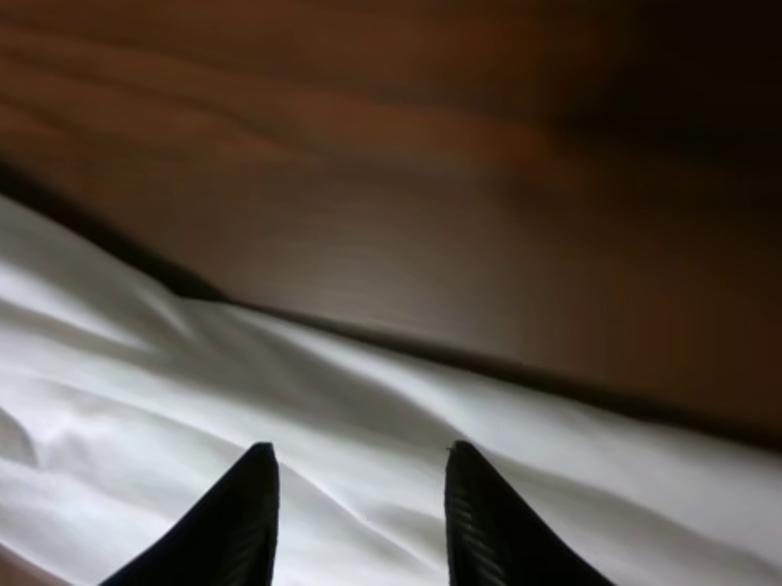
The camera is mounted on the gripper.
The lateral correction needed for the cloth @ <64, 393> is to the left.
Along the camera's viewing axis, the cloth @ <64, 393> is 0.226 m out.
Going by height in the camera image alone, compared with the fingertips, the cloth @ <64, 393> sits higher.
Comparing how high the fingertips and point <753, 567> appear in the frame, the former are higher.
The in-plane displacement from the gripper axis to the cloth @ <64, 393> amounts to 0.129 m left and 0.063 m down.
